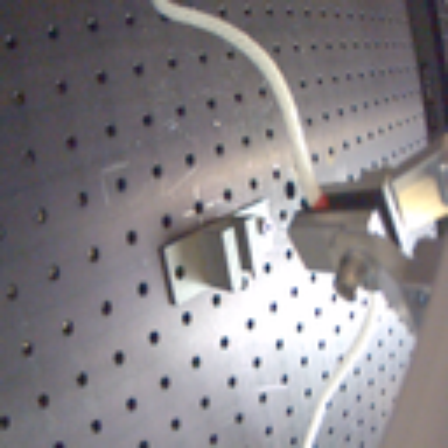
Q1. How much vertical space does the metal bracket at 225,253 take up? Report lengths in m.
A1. 0.029 m

